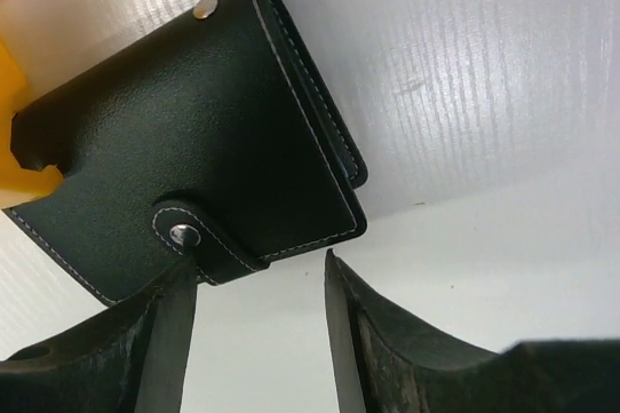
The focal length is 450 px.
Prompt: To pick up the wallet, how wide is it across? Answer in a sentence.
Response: The real-world width of the wallet is close to 10.6 centimetres.

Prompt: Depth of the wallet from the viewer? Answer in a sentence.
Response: The distance between the lens and the wallet is 12.4 centimetres.

